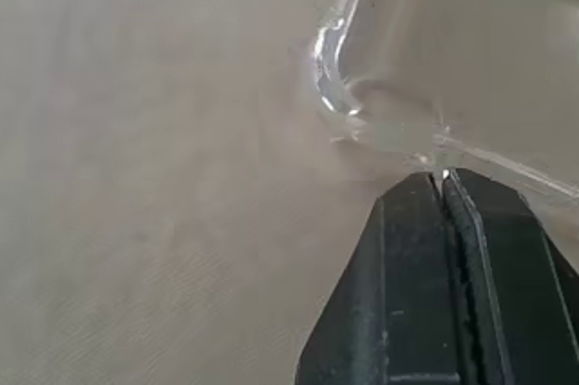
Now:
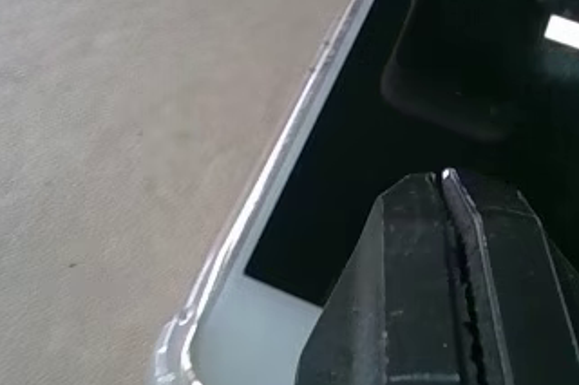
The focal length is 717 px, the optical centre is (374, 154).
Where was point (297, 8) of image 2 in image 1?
out of view
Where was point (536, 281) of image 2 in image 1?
on the gripper
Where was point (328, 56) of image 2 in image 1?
out of view
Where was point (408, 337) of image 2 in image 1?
on the gripper
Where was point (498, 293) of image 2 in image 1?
on the gripper
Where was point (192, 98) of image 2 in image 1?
out of view
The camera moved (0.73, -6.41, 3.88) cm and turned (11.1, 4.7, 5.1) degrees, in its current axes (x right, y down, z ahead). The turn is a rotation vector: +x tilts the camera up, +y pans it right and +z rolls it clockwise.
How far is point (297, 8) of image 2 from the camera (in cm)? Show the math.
Match in image 1: out of view, so can't triangulate
Depth by eye ≈ 13.5 cm
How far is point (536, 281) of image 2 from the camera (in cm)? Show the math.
Match in image 1: it moves with the camera, so can't triangulate
Depth by eye ≈ 6.7 cm
